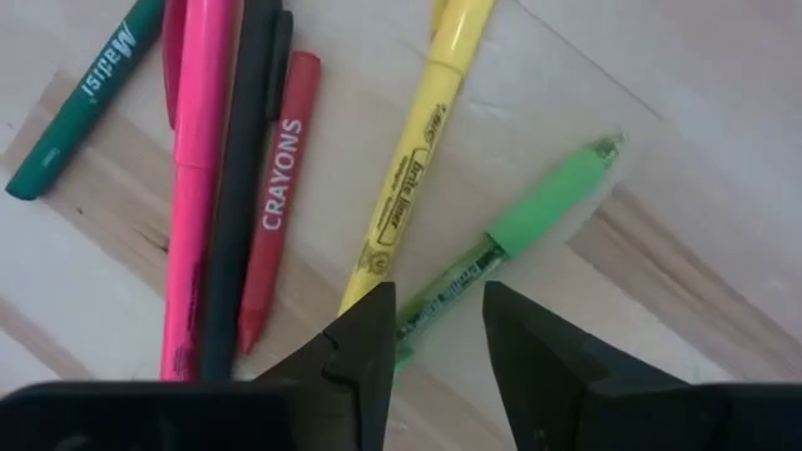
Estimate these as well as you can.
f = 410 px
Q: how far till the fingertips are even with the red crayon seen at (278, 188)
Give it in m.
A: 0.015 metres.
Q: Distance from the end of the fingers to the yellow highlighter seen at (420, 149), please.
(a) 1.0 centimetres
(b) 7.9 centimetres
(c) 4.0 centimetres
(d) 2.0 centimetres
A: c
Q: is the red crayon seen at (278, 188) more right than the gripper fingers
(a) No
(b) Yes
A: a
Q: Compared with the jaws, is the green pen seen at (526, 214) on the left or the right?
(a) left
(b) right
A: b
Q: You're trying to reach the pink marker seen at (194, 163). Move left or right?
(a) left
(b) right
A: a
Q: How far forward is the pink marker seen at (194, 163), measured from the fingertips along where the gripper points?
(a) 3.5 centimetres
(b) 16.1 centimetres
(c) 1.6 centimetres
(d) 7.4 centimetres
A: c
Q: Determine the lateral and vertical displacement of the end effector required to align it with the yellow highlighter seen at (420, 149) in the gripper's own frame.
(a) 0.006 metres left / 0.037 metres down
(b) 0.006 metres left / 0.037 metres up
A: b
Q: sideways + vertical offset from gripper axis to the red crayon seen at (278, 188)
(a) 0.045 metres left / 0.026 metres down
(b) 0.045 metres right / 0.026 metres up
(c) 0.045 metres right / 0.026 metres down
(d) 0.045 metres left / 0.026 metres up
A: d
